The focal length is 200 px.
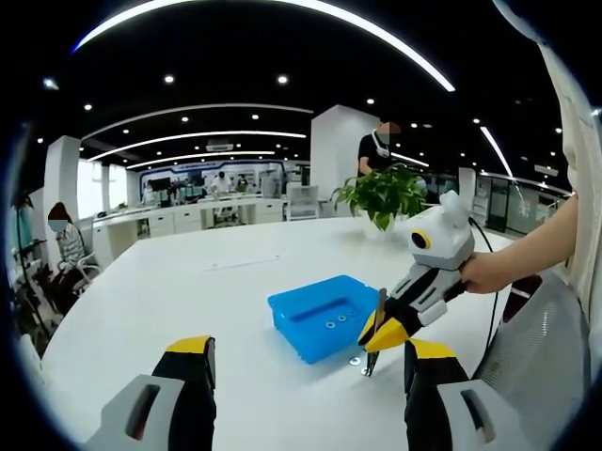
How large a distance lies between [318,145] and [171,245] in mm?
3390

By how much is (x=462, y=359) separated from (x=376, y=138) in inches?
66.29

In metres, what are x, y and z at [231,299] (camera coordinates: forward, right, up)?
(0.380, -0.168, -0.113)

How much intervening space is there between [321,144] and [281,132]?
1865 mm

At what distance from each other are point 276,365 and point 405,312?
7.00 inches

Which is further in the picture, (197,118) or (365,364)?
(197,118)

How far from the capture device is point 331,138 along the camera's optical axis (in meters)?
3.004

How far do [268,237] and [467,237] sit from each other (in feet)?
2.547

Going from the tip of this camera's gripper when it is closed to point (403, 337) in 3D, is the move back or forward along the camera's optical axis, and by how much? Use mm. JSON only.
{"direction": "forward", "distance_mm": 59}

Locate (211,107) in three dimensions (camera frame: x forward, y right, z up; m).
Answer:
(2.728, -1.919, 2.616)

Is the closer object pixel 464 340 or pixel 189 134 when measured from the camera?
pixel 464 340

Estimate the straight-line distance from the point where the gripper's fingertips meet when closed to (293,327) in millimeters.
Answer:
134

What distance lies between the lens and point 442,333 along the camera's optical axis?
0.878ft

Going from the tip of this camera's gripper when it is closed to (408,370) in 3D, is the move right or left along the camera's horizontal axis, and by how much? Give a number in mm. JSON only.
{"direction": "right", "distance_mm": 45}

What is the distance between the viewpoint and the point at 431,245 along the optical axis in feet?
0.616

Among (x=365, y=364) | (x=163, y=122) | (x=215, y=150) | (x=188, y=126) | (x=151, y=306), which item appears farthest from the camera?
(x=215, y=150)

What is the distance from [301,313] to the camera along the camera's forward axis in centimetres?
33.4

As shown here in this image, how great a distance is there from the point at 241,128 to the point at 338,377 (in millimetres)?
5306

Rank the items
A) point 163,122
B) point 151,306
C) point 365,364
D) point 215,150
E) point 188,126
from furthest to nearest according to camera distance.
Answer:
1. point 215,150
2. point 188,126
3. point 163,122
4. point 151,306
5. point 365,364

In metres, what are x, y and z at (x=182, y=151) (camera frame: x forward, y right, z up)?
(4.266, -3.647, 2.641)

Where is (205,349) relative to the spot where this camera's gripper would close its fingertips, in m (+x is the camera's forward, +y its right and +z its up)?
(-0.037, -0.057, 0.006)

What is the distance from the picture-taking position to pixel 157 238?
2.725ft

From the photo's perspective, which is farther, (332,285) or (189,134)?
(189,134)

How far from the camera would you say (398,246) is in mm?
754

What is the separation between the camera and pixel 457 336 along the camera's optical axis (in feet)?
0.816

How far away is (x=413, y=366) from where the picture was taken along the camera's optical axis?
73 mm

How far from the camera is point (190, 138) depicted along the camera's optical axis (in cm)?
397.1
